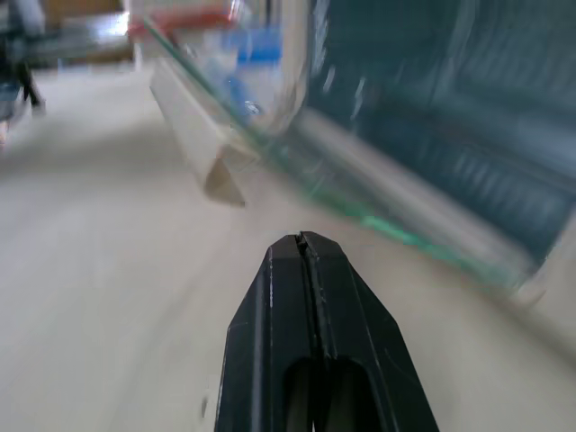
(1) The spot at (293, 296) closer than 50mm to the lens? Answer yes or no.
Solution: No
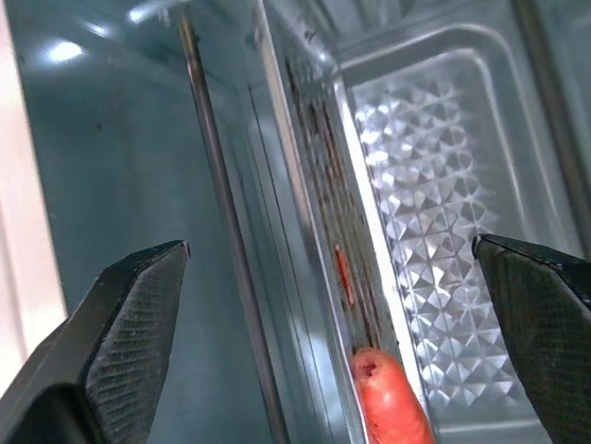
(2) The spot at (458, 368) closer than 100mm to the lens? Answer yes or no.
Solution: No
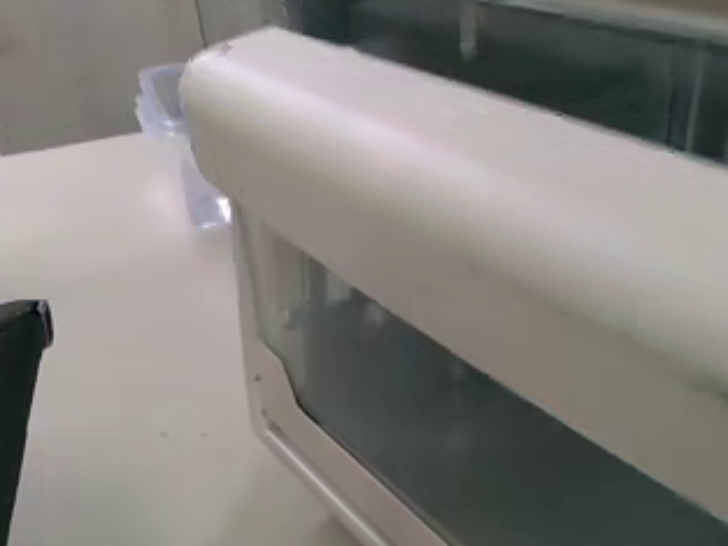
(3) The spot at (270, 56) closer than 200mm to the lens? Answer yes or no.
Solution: Yes
